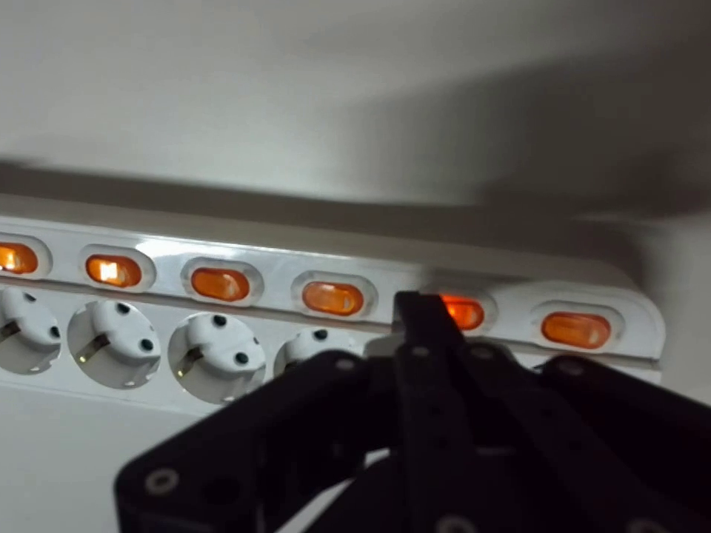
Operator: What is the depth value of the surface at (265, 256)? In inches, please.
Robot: 7.7
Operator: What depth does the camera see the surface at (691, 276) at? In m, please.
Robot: 0.222
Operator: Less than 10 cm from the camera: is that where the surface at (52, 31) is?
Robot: nope
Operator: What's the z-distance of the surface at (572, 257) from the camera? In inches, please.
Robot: 8.6
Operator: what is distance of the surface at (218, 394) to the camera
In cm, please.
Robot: 21.8
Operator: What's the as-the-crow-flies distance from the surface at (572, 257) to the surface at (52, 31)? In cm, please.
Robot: 22.4
